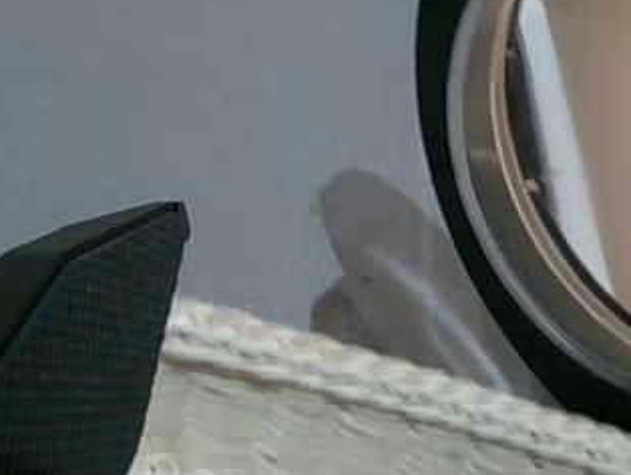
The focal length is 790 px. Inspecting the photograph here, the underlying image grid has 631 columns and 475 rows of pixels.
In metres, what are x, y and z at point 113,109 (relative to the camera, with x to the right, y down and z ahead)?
(-0.186, -0.121, 0.757)

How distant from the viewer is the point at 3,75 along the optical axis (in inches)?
29.33

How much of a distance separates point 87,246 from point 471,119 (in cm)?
32.5

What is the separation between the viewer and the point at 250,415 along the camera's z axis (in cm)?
21.5

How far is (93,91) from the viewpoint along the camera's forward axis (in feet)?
2.501

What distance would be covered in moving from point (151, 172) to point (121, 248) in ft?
2.098

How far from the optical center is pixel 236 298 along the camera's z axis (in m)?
0.663

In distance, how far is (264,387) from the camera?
206 mm

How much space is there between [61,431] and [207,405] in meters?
0.131

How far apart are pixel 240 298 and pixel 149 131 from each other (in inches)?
7.65

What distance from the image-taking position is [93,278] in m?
0.092

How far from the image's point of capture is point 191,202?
28.07 inches

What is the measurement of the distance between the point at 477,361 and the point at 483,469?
19.03 inches

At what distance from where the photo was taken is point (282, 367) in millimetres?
203

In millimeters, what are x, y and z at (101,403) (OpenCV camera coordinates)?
(-23, 18, 92)

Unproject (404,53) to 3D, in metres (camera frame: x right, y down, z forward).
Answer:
(0.107, -0.222, 0.927)

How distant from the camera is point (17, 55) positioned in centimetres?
76.5
